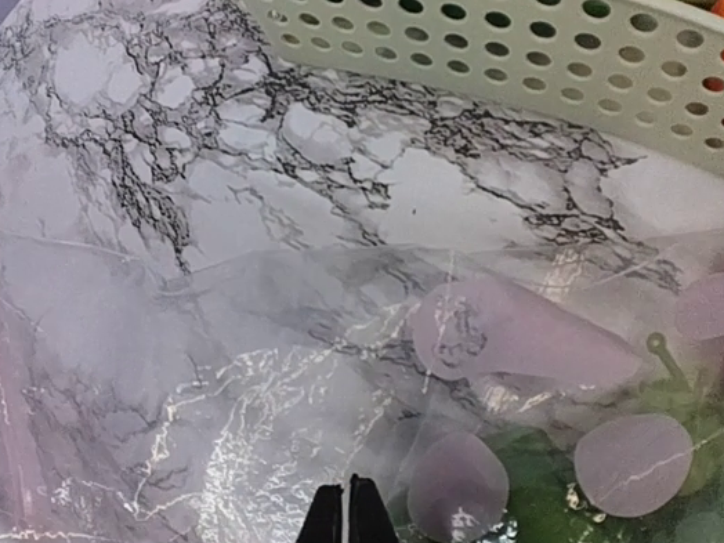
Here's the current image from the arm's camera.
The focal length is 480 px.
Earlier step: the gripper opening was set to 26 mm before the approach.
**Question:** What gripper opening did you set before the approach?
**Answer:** 26 mm

**Question:** Does the spot at pixel (104, 495) lie farther from the camera than the basket at (524, 17)? (Y/N)
**Answer:** Y

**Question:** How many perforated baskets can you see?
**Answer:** I can see one perforated basket.

**Question:** Along the viewing direction, how far away is the spot at pixel (264, 57)? Tell me briefly.
**Answer:** 22.1 cm or so.

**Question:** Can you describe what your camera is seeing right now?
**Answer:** A marble-patterned surface with a pale perforated basket along the top, a clear plastic bag with pink and green printing across the lower part, and dark gripper tips at the bottom edge.

